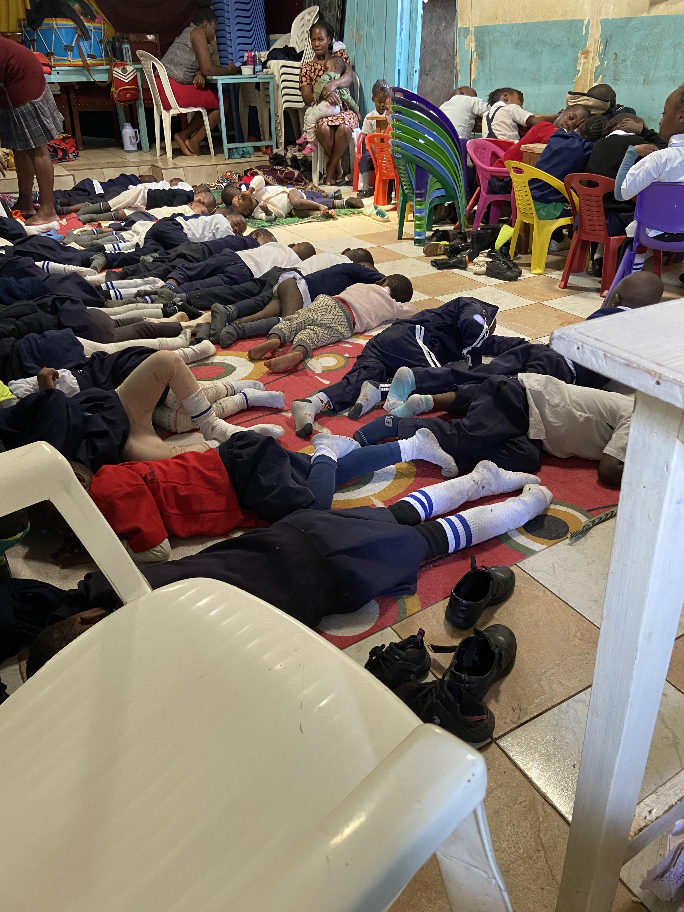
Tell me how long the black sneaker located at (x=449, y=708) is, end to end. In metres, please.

0.159 metres

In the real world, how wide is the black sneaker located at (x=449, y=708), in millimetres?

68 millimetres

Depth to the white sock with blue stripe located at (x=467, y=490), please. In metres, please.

1.825 metres

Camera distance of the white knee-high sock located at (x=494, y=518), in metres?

1.749 metres

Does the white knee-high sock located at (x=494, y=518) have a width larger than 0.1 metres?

No

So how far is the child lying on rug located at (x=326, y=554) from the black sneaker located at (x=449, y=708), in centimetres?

33.3 centimetres

